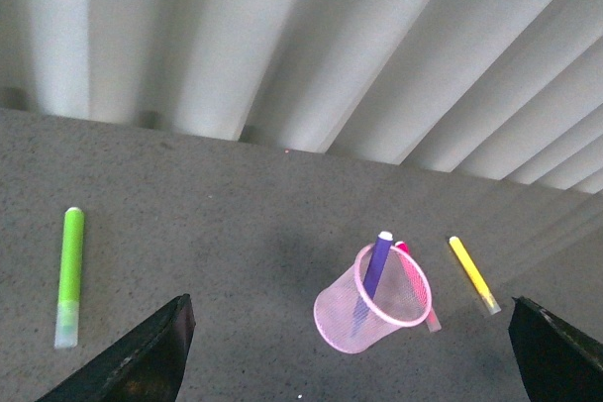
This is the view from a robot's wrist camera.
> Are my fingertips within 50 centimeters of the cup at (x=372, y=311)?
Yes
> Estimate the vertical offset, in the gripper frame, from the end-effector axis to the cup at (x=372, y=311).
Down 16.9 centimeters
